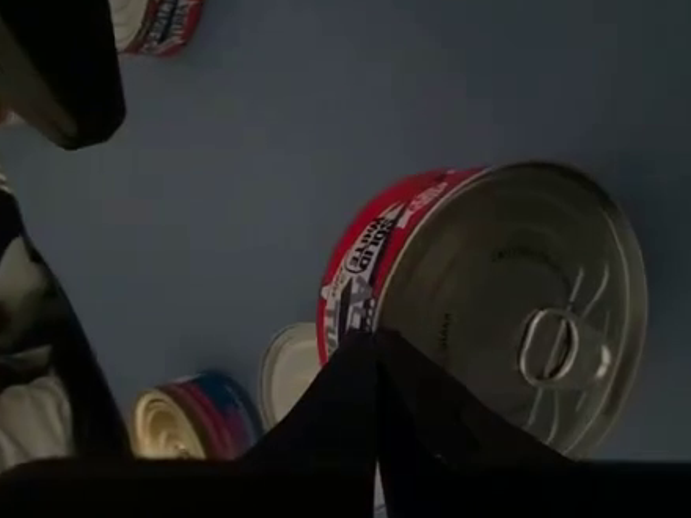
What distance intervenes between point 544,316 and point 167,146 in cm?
25.8

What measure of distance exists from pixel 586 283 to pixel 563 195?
2.5 cm

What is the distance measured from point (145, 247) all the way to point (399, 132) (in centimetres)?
22.3

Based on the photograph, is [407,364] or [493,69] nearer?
[407,364]

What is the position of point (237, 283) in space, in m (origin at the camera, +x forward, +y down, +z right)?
(0.294, 0.014, -0.063)

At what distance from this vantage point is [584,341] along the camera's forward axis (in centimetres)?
13.5

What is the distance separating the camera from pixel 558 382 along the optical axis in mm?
131

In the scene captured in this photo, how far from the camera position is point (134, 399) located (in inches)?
16.33

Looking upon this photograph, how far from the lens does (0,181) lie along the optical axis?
50.2cm

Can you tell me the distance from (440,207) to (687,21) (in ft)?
0.31

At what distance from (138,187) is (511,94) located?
10.23 inches

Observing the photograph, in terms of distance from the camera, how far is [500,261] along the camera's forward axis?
0.12 metres

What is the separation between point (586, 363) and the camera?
0.14 meters

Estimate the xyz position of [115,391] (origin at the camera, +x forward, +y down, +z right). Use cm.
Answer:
(43.3, 11.6, -20.1)

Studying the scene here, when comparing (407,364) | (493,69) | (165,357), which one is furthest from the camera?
(165,357)

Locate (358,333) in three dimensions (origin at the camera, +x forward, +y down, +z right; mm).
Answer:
(99, 14, 2)

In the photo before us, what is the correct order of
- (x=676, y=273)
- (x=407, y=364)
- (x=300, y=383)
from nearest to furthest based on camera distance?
(x=407, y=364)
(x=676, y=273)
(x=300, y=383)

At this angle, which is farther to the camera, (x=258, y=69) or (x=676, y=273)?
(x=258, y=69)

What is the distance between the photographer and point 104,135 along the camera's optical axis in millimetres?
93

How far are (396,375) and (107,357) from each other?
1.363 ft

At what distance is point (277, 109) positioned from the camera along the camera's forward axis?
24.7 cm

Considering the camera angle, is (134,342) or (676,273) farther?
(134,342)

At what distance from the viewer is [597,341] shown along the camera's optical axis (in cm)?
13.4
